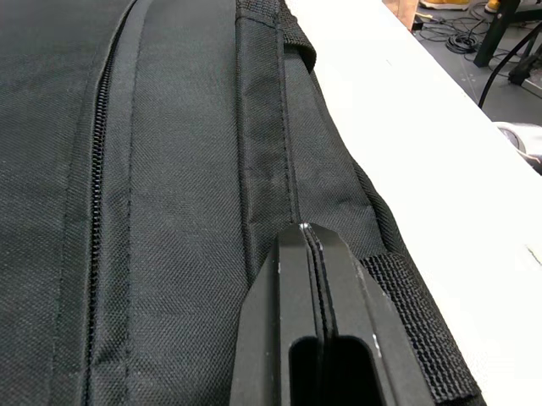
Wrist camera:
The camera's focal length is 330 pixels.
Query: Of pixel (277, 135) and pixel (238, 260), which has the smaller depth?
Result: pixel (238, 260)
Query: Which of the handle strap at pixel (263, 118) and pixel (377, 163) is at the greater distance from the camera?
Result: pixel (377, 163)
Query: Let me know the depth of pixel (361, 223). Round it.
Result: 11 cm
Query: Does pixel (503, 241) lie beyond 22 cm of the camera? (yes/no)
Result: no
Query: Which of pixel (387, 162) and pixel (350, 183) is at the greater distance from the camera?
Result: pixel (387, 162)
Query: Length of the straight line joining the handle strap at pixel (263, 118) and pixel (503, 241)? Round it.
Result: 12 cm
